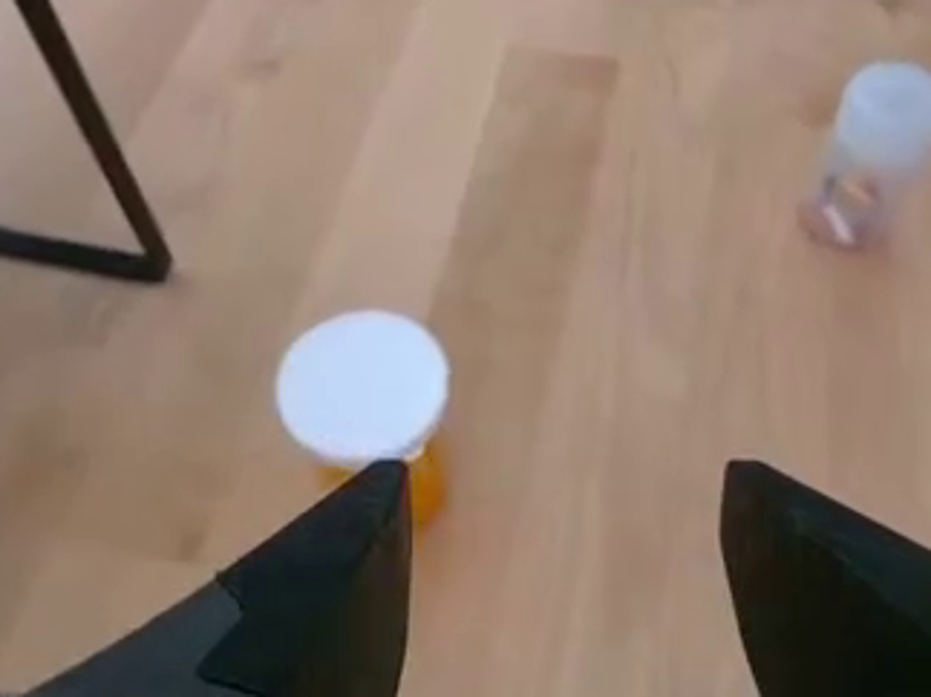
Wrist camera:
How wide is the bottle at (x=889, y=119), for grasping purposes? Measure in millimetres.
31 millimetres

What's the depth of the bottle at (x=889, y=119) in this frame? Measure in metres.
0.302 metres

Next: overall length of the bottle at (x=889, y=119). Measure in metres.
0.066 metres

